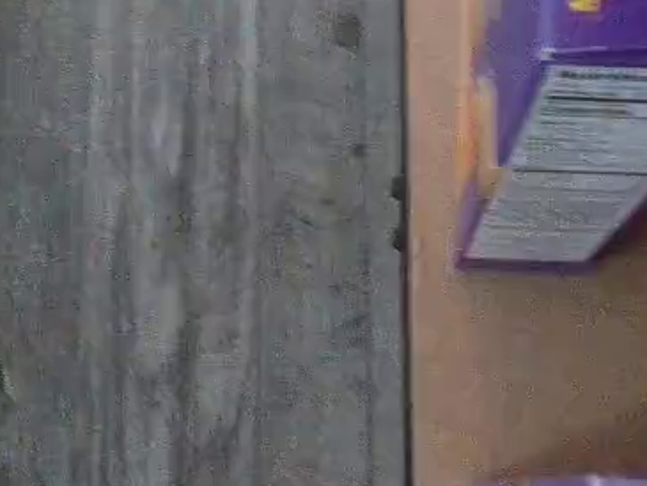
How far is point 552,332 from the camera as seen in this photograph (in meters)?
0.382

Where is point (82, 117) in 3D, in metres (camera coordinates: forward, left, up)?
(0.479, 0.106, 0.055)

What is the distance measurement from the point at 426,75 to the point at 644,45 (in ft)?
0.717

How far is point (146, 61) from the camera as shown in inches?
19.05

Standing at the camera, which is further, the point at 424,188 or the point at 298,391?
the point at 298,391

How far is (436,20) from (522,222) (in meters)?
0.126

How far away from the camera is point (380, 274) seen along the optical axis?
460mm

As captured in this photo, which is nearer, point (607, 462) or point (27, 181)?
point (607, 462)

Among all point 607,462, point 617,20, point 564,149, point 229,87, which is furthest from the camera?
point 229,87

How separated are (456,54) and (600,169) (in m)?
0.159

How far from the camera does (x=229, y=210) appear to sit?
0.468 meters

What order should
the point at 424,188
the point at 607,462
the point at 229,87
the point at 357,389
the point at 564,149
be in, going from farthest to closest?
the point at 229,87, the point at 357,389, the point at 424,188, the point at 607,462, the point at 564,149

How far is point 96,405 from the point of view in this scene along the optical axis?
1.478 feet

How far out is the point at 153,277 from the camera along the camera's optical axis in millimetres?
462

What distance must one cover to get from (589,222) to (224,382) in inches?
7.66

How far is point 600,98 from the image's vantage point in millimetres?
213

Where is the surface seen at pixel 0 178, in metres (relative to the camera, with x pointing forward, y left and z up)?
(0.473, 0.139, 0.028)

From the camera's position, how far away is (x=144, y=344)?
0.456 meters

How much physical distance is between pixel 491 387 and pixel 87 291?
18.3cm

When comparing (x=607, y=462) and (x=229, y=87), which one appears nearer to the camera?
(x=607, y=462)

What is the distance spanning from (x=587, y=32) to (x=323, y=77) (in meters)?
0.293

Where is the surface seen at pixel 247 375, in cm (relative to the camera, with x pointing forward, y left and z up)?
(45.2, 3.2, -5.6)

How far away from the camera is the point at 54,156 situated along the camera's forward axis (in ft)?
1.558
